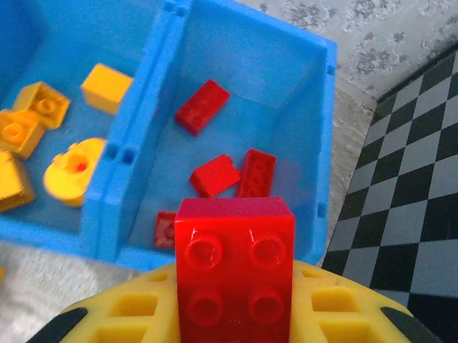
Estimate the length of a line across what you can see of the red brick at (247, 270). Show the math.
Actual size ≈ 2.6 cm
Edges: (177, 270), (292, 270)
Size in pixels = 292 - 177 = 115 px
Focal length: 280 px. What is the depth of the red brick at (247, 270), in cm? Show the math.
Depth = focal length · actual size / size in pixels = 280 · 2.6 / 115 = 6.3 cm
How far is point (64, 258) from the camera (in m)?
0.248
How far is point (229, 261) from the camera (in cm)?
6.4
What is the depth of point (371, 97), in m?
0.421
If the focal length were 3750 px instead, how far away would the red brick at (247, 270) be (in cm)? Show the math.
Depth = focal length · actual size / size in pixels = 3750 · 2.6 / 115 = 84.8 cm
